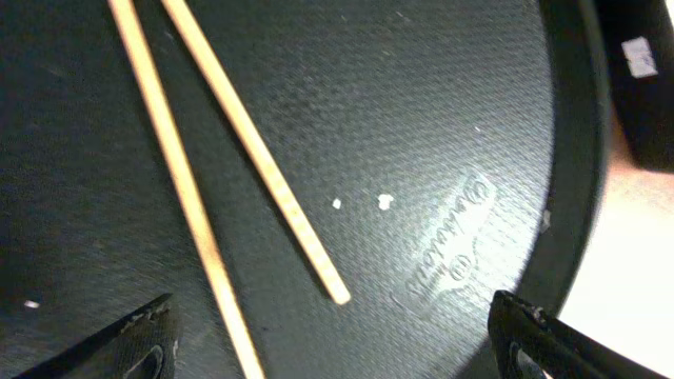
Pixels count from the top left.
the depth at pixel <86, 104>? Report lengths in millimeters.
131 millimeters
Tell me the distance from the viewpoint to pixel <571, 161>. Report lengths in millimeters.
205 millimeters
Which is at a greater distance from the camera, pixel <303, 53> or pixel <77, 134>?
pixel <303, 53>
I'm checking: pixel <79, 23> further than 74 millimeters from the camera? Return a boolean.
true
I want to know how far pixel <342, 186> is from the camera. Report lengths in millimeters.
164 millimeters
